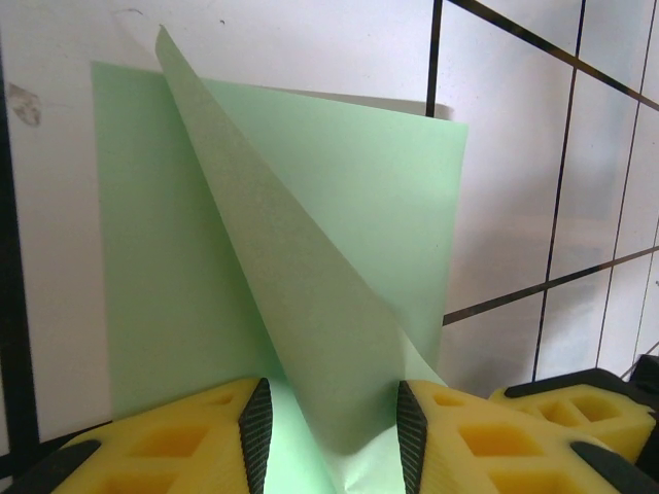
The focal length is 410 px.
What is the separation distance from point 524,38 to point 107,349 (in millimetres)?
162

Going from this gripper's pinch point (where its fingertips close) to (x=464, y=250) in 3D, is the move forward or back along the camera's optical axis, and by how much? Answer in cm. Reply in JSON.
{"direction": "forward", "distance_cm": 4.8}

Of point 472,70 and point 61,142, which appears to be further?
point 472,70

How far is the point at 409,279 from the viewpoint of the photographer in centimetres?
12.4

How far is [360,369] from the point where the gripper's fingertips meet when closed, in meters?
0.009

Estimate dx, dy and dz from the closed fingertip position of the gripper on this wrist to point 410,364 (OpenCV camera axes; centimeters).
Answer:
(1.9, -0.6, 0.6)

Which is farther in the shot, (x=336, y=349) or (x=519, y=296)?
(x=519, y=296)

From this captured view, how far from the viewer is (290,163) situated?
0.090m

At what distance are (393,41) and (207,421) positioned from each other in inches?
3.84

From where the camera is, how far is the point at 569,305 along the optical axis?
0.218m

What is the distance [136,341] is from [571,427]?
0.121 m

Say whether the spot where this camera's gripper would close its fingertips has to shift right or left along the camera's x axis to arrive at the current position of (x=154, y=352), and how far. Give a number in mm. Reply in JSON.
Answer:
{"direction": "left", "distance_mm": 34}

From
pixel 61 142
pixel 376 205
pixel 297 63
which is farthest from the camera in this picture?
pixel 376 205

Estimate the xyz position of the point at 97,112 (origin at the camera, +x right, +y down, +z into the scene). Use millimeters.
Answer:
(-37, -22, 65)

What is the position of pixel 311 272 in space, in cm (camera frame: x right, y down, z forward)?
(-0.3, 0.5, 8.6)

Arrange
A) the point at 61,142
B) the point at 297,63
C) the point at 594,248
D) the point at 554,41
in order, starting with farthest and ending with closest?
the point at 594,248 > the point at 554,41 > the point at 297,63 > the point at 61,142

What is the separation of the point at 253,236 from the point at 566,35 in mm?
165

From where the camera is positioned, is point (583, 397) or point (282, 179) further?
point (583, 397)

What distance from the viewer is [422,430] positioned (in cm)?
7.2

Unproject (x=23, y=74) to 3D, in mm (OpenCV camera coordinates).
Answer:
(-44, -25, 58)

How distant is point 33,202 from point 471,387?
0.155 metres

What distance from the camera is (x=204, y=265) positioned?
81mm

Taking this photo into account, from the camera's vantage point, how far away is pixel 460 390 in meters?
0.156

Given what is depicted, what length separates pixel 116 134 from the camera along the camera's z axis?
67 millimetres

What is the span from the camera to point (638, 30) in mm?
219

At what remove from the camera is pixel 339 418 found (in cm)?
9.3

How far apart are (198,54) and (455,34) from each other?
0.082m
